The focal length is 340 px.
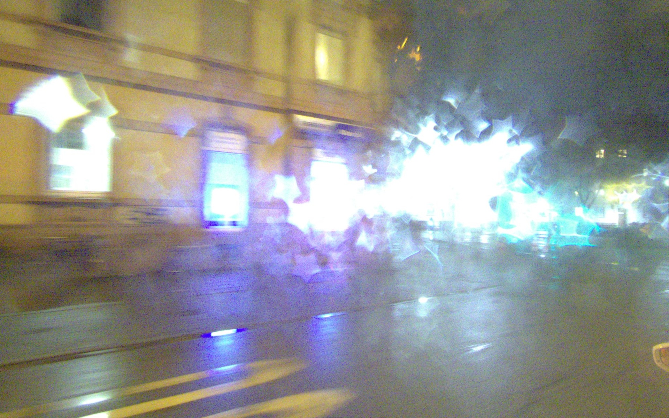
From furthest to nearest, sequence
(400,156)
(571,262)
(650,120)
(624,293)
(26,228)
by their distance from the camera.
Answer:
(400,156) → (650,120) → (571,262) → (26,228) → (624,293)

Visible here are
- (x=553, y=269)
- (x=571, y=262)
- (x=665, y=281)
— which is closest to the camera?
(x=665, y=281)

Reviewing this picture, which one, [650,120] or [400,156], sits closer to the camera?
[650,120]

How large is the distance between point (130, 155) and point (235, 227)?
318 cm

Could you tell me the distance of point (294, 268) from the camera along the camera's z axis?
31.0 feet

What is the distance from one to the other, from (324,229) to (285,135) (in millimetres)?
3081

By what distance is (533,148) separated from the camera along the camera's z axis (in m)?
56.2

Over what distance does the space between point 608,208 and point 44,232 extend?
22095 millimetres

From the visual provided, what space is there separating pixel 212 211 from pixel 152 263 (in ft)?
7.14

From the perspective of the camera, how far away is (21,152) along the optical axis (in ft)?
24.5

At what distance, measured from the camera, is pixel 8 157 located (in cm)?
734

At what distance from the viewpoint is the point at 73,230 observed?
7.87 meters

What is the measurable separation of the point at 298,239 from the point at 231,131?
363 cm

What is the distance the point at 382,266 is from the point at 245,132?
545cm

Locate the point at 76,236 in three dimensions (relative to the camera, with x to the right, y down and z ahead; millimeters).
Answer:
(-5977, 545, 7870)

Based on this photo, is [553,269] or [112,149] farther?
[553,269]

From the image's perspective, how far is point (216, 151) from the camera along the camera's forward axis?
33.1 ft

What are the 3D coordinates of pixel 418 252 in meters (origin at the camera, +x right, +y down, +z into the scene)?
(3.09, 1.49, 13.04)

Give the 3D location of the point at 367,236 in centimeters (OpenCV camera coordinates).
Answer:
(106, 84, 1188)

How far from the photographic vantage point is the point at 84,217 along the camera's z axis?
803 centimetres

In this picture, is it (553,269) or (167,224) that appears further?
(553,269)

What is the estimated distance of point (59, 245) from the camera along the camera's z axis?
25.1 ft

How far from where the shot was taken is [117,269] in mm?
8090
